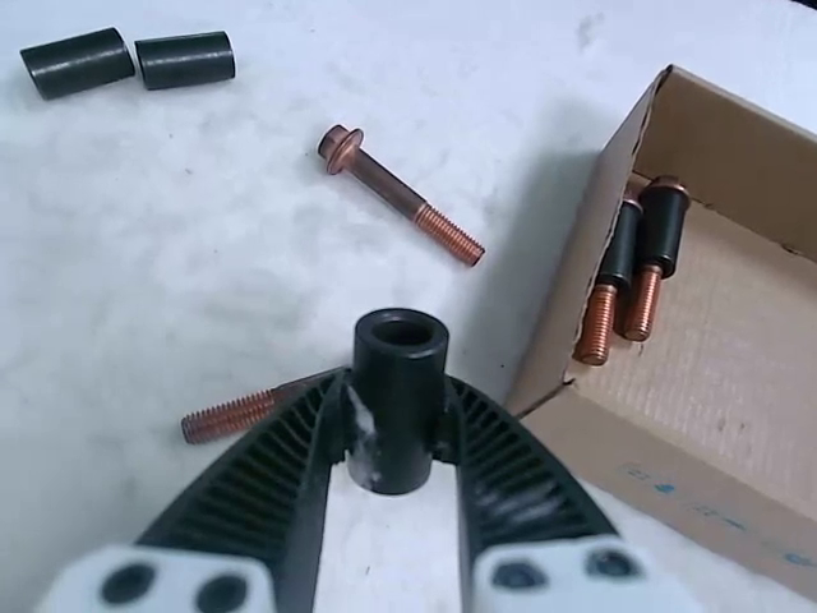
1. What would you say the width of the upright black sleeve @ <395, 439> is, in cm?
2.1 cm
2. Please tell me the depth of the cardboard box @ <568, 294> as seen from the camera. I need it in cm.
19.4 cm
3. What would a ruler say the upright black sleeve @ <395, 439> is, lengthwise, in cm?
4.2 cm
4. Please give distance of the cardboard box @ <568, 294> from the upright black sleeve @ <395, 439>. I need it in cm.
9.6 cm
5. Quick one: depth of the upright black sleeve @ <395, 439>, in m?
0.122 m
